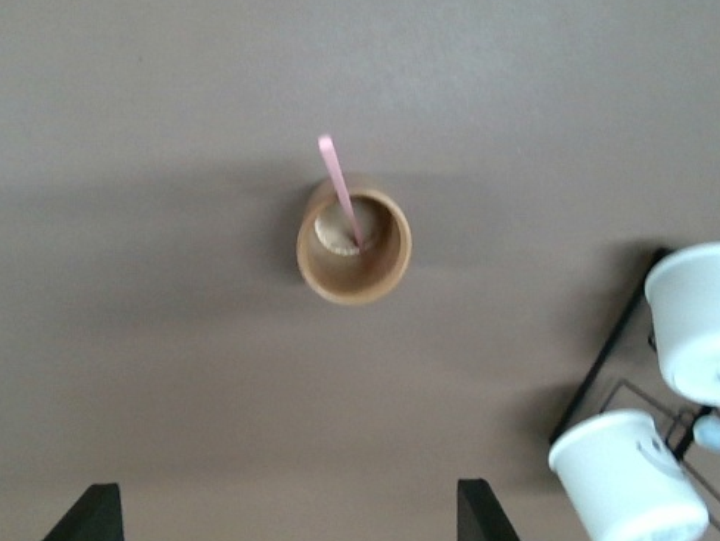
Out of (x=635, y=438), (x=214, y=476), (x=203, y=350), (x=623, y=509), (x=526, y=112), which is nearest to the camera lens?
(x=623, y=509)

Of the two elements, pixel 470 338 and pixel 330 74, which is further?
pixel 470 338

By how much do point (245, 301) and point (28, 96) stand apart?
25.8 cm

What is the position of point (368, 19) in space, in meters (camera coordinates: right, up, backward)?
(0.007, 0.205, -0.469)

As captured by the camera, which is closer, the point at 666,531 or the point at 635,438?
the point at 666,531

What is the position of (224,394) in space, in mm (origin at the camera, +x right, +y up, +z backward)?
(-136, -124, -561)

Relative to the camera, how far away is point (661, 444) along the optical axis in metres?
0.47

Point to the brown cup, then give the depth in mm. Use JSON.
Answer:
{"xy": [352, 246], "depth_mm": 509}

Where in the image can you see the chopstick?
[339, 190]

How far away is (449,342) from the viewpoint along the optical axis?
1.815 ft

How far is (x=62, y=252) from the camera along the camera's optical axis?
514 millimetres

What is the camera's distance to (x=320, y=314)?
540 mm

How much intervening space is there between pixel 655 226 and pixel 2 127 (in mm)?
587

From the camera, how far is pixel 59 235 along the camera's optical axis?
1.670ft

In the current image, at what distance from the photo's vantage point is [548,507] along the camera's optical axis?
2.006 feet

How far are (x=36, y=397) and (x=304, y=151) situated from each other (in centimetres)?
36.7

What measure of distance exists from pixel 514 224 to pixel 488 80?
0.13m

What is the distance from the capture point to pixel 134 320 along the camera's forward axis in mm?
535

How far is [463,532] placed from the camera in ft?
0.47
